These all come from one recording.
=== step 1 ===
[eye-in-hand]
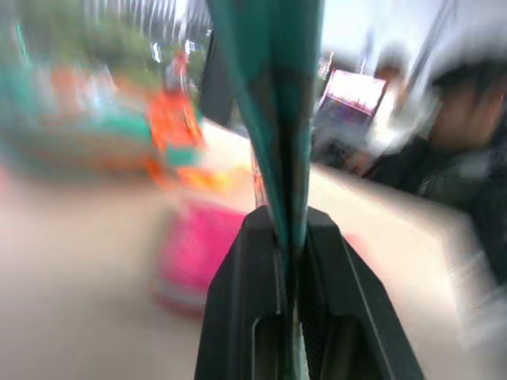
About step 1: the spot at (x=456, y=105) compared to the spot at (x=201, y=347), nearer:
The spot at (x=201, y=347)
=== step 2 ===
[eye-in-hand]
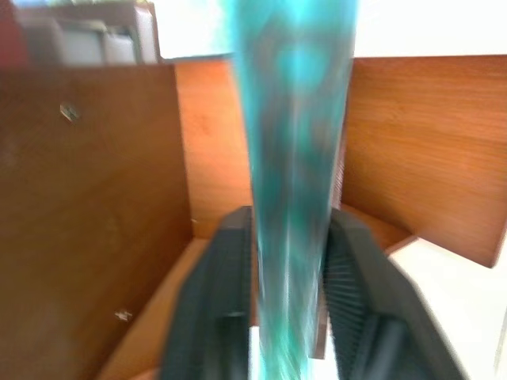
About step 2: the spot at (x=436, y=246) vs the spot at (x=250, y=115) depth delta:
9.7in
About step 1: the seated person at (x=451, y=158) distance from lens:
34.5in
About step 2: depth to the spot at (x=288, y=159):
2.7in
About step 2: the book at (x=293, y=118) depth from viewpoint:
2.6in
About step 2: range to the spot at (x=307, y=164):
2.7in
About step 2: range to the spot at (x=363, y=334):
2.5in
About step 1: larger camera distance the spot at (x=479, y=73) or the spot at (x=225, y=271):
The spot at (x=479, y=73)
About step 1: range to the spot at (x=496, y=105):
31.5in
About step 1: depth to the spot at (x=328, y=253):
2.6in
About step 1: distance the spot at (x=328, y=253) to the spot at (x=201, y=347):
1.2in
